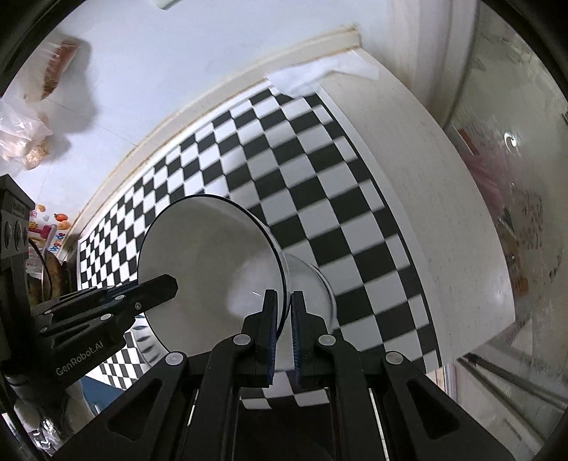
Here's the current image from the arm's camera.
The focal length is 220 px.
the point at column 216, row 279 observed depth	163mm
farther from viewpoint the point at column 160, row 76 vs the point at column 433, row 165	the point at column 160, row 76
the point at column 396, row 212 camera range	227mm
measured depth of the point at column 323, row 184	262mm
point-to-point distance the point at column 433, row 165–the point at column 323, row 131	154mm
spatial distance the point at column 396, row 212 to the point at column 373, row 246	48mm
